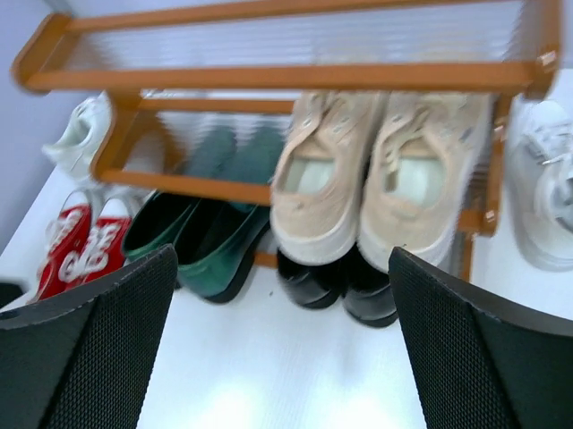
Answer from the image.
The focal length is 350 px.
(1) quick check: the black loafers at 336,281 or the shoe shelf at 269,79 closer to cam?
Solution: the shoe shelf
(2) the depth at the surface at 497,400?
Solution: 7.4 centimetres
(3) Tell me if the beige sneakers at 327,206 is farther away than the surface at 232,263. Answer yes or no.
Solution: no
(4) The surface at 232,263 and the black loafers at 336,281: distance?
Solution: 13.7 centimetres
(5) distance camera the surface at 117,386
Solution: 9.9 centimetres
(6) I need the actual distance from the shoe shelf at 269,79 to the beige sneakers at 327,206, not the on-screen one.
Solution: 11.0 centimetres
